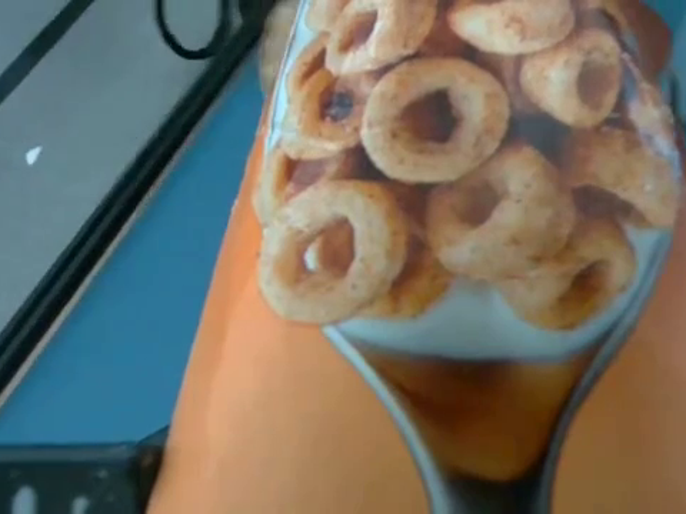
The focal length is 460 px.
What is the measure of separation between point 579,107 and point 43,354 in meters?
0.467

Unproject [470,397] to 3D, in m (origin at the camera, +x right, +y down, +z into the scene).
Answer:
(0.017, 0.019, 0.061)

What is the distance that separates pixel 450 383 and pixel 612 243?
2.9 centimetres

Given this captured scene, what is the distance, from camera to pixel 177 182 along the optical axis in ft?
1.496

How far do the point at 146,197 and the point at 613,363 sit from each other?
45.7cm

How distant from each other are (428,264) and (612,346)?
28 mm

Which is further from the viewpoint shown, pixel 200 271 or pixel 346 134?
pixel 200 271

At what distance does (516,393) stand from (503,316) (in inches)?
0.42

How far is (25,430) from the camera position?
398 mm

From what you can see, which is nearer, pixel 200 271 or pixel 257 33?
pixel 200 271

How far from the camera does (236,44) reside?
49.3cm

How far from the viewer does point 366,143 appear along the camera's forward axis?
6.5cm

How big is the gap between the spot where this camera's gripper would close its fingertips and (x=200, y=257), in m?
0.356

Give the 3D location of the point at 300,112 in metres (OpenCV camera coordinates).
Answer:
(-0.006, -0.022, 0.071)

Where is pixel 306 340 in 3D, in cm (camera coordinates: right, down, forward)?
(-0.5, 1.1, 6.4)

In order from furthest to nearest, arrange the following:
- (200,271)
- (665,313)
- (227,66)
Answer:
(227,66)
(200,271)
(665,313)

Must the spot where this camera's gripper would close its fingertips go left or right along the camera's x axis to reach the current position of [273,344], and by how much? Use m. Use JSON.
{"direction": "left", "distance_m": 0.031}

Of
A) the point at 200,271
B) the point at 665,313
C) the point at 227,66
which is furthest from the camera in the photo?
the point at 227,66

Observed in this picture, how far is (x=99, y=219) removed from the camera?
1.483 ft

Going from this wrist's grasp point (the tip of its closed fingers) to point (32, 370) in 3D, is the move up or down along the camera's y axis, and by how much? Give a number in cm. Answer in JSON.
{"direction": "down", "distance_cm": 7.6}

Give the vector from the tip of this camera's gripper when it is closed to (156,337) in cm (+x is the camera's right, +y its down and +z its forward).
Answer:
(-18.0, 4.9, 30.4)

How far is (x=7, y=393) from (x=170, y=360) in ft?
0.442

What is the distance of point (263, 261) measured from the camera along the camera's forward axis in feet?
0.215

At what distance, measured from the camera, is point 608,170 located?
0.060 m

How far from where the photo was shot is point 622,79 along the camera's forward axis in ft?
0.203

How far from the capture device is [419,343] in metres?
0.061

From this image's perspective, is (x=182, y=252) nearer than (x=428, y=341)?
No
